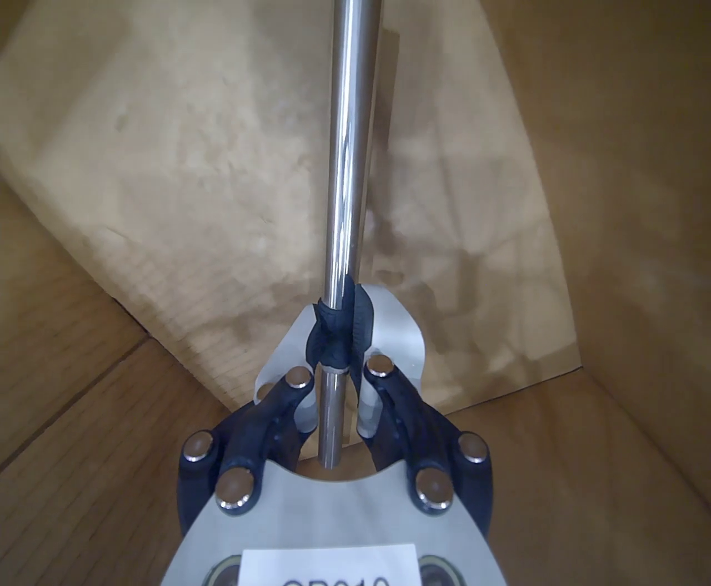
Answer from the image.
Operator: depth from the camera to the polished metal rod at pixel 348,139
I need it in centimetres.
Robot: 8.5
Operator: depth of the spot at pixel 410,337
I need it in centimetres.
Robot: 9.4
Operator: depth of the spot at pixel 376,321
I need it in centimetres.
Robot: 9.6
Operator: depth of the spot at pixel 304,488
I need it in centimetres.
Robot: 5.9
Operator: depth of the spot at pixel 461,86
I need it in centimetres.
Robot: 9.5
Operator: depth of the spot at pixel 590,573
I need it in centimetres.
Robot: 8.5
